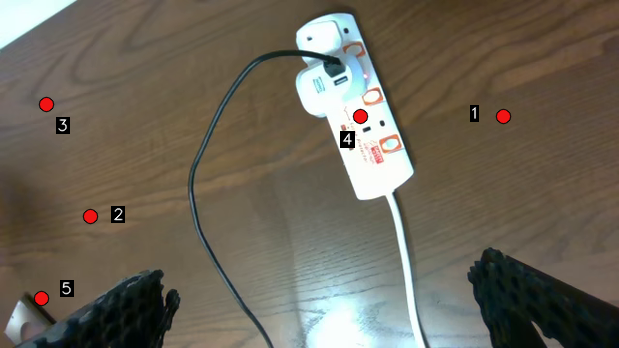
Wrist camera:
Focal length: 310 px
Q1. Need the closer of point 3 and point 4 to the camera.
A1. point 4

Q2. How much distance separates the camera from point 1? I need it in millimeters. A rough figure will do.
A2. 326 millimeters

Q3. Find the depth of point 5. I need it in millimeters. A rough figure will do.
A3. 498 millimeters

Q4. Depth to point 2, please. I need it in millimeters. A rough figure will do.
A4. 469 millimeters

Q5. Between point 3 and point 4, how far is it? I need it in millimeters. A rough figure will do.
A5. 491 millimeters

